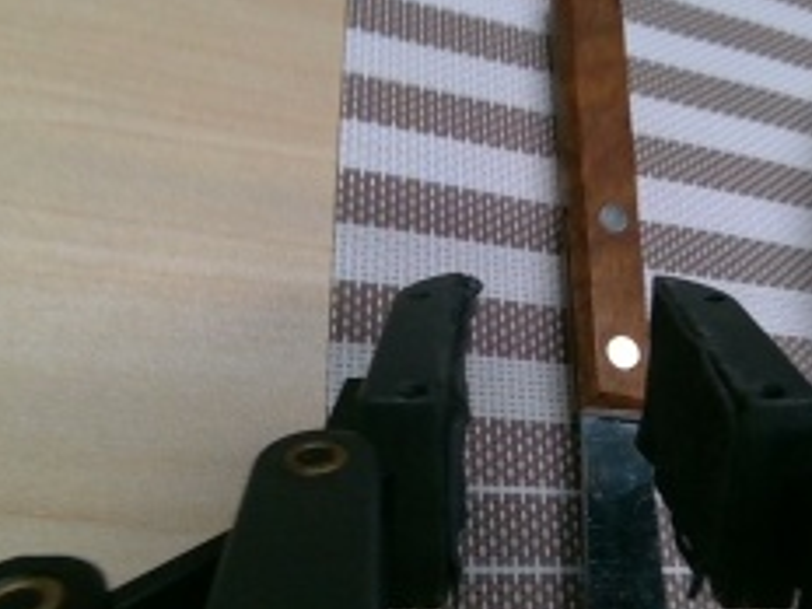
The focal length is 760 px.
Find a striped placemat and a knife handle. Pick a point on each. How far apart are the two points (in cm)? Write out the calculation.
Striped placemat: at (778, 36), depth ≈ 20.2 cm
Knife handle: at (593, 92), depth ≈ 15.5 cm
Offset in the image plane ≈ 6.3 cm
Depth offset = 20.2 - 15.5 = 4.7 cm
Total distance = sqrt(offset in the image plane^2 + depth offset^2) = sqrt(6.3^2 + 4.7^2) = 7.9 cm
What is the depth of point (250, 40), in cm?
14.5
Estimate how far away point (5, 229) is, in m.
0.116
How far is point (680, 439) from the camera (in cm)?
8.8
